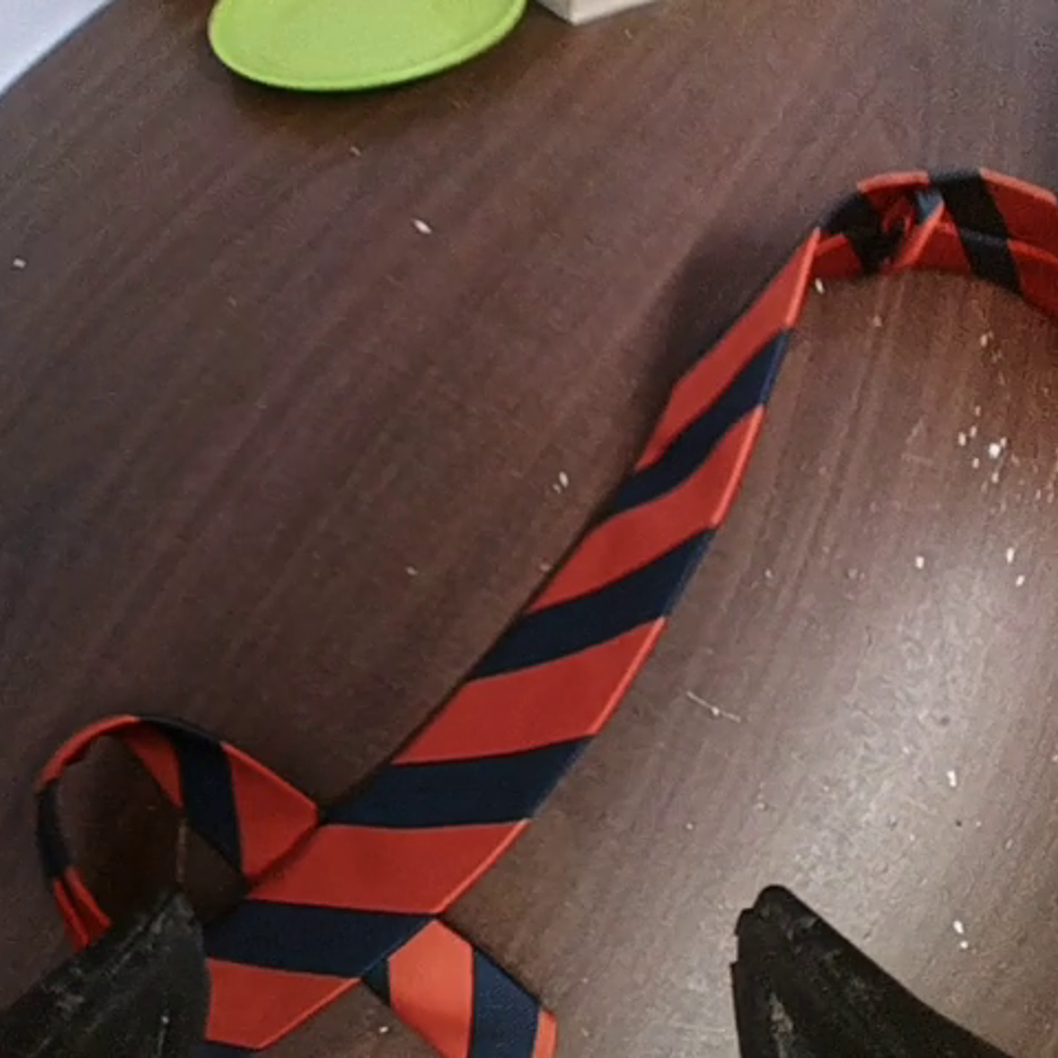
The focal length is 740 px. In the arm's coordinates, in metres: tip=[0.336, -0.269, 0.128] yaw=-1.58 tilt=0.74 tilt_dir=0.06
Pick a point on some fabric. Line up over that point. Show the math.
Fabric: at (358, 876)
Spot straight below the gripper: (494, 867)
Error right in the picture ≈ -0.037 m
Error up in the picture ≈ -0.004 m
Picture right, in the arm's axes = (cos(yaw), sin(yaw)) = (cos(-1.58), sin(-1.58)) = (-0.009, -1.000)
Picture up, in the arm's axes = (-sin(yaw), cos(yaw)) = (1.000, -0.009)
Move = error right × picture right + error up × picture up = -0.037 × (-0.009, -1.000) + (-0.004) × (1.000, -0.009) = (-0.004, 0.037) m
Target = tip + move = (0.336, -0.269) + (-0.004, 0.037) = (0.332, -0.232) m
Length of the move = √((-0.004)² + 0.037²) = 0.037 m
Already lined up (within 0.02 m)? 0.037 ≥ 0.02, so no
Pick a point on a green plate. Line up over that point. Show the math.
Green plate: at (307, 45)
Spot straight below the gripper: (494, 867)
Error right in the picture ≈ -0.081 m
Error up in the picture ≈ 0.335 m
Picture right, in the arm's axes = (cos(yaw), sin(yaw)) = (cos(-1.58), sin(-1.58)) = (-0.009, -1.000)
Picture up, in the arm's axes = (-sin(yaw), cos(yaw)) = (1.000, -0.009)
Move = error right × picture right + error up × picture up = -0.081 × (-0.009, -1.000) + 0.335 × (1.000, -0.009) = (0.336, 0.078) m
Target = tip + move = (0.336, -0.269) + (0.336, 0.078) = (0.672, -0.191) m
Length of the move = √(0.336² + 0.078²) = 0.345 m
Already lined up (within 0.02 m)? 0.345 ≥ 0.02, so no
